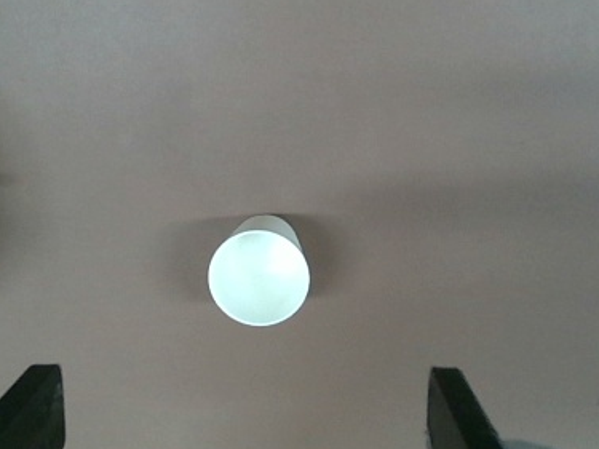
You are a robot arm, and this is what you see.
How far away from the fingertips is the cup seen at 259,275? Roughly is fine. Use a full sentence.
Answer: The Euclidean distance from the gripper fingertips to the cup seen at 259,275 is 0.30 m.
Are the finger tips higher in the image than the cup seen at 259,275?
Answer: No.
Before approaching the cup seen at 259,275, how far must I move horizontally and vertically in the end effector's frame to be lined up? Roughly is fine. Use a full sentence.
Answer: It's 0.01 m left and 0.05 m down in the gripper's frame.
